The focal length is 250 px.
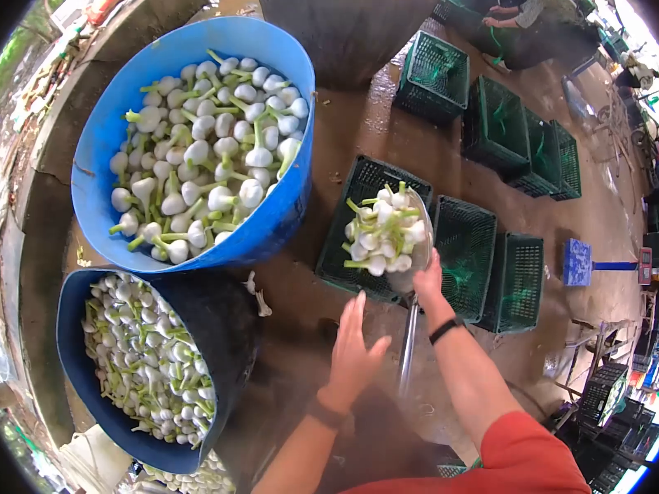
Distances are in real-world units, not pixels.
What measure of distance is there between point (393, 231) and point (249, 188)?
0.388m

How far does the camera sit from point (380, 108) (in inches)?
43.38

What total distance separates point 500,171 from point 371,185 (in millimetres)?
833

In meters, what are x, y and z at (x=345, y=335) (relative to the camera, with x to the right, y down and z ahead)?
(0.024, 0.135, 0.368)

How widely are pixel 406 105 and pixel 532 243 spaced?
0.899 meters

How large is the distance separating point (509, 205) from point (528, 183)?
0.186 m

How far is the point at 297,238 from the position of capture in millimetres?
1022

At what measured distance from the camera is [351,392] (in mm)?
305

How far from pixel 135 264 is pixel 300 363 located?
32.51 inches

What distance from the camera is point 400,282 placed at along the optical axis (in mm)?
678

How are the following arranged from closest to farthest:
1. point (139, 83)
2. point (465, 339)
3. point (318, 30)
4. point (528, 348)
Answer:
point (465, 339), point (139, 83), point (318, 30), point (528, 348)

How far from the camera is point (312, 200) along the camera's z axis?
105.7 centimetres

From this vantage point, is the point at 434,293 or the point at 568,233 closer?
the point at 434,293

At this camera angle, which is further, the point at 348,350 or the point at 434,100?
the point at 434,100

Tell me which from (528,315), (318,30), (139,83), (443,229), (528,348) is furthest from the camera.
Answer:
(528,348)

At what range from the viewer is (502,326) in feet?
2.984

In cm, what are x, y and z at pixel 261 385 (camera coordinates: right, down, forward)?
(-30.4, 61.3, 97.0)

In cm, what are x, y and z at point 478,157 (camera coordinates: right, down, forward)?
(76.8, -46.2, 108.6)

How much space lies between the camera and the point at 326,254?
0.848 m

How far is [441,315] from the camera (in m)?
0.417

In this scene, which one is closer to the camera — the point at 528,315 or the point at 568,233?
the point at 528,315

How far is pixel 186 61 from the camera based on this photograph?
465 millimetres

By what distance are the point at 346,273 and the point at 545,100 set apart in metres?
2.211
